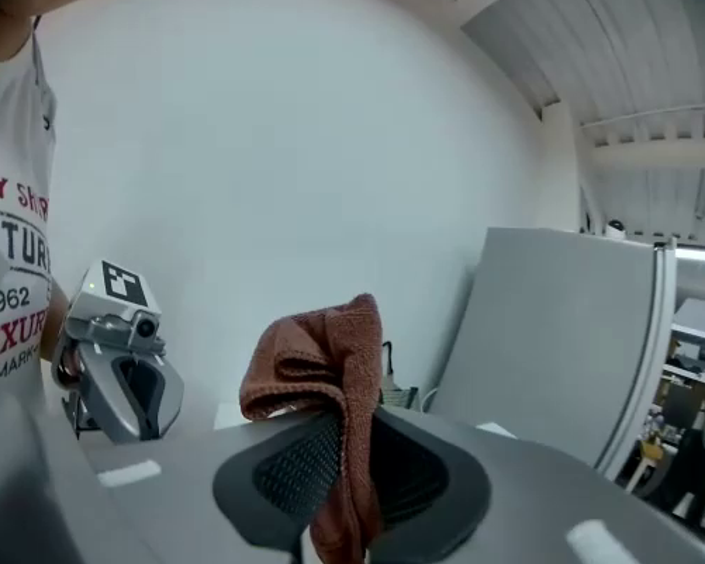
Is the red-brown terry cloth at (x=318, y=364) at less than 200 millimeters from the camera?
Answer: yes
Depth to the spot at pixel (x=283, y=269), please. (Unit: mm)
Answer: Roughly 521 millimeters from the viewpoint.
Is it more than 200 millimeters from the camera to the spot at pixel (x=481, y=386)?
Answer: yes
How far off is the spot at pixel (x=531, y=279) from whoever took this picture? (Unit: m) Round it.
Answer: 0.48 meters from the camera.
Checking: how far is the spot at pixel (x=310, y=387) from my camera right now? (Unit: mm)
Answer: Roughly 92 millimeters.
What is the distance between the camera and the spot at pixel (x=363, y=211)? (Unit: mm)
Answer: Estimated at 590 millimeters.
